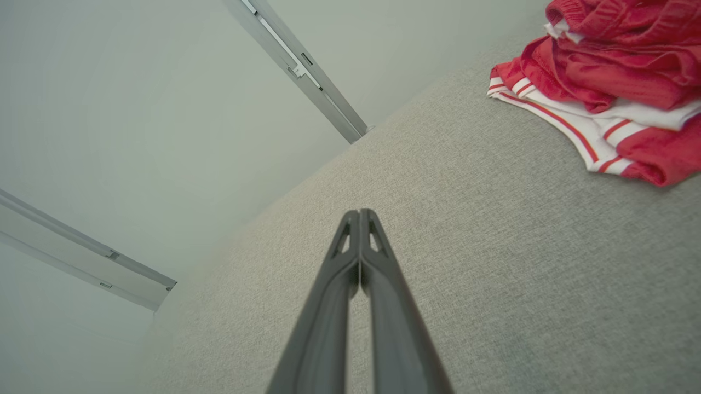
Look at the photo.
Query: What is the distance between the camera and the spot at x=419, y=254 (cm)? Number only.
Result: 22.1
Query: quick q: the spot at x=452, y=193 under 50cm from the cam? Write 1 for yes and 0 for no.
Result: 1
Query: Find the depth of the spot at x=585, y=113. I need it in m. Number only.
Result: 0.196
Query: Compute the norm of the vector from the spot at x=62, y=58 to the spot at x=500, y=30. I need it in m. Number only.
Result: 1.092
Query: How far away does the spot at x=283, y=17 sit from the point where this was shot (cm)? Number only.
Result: 62.1
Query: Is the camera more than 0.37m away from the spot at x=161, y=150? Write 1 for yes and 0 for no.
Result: 1
